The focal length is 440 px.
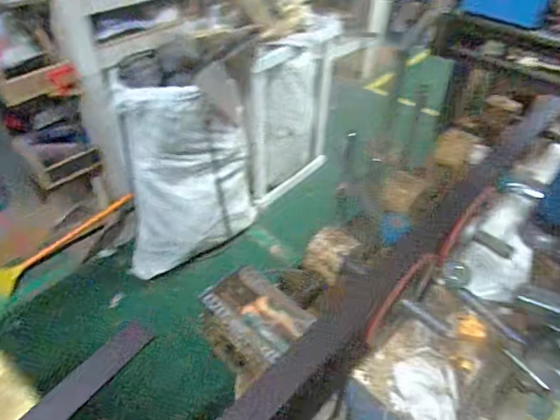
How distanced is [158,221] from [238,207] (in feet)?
1.23

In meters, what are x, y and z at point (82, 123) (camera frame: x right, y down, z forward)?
(-0.879, -0.388, 1.966)

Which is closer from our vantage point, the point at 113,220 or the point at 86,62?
the point at 86,62

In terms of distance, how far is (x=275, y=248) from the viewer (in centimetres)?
224.1

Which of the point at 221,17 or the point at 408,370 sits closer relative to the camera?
the point at 408,370

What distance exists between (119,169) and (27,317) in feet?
2.24

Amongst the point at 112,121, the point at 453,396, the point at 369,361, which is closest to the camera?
the point at 453,396

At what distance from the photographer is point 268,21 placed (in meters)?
2.01

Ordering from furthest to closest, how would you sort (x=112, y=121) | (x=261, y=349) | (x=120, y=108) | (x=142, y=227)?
(x=142, y=227)
(x=112, y=121)
(x=120, y=108)
(x=261, y=349)

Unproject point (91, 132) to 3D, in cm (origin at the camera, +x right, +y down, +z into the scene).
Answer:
(-85.4, -35.0, 200.0)

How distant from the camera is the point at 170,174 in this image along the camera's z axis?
171.4 cm

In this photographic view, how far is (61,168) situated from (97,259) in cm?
46.7

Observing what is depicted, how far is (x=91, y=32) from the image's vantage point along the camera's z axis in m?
1.70

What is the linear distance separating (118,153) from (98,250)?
524 millimetres

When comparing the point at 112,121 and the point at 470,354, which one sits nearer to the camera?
the point at 470,354

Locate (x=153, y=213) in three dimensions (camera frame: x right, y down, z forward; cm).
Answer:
(-52.0, 1.6, 181.0)

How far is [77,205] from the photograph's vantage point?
7.083ft

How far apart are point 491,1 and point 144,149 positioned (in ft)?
3.94

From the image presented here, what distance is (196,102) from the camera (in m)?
1.53

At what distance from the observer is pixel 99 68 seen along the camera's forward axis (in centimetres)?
180.0

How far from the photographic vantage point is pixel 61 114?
189.7 cm

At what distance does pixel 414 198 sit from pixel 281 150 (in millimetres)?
1196

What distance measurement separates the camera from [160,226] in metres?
1.83
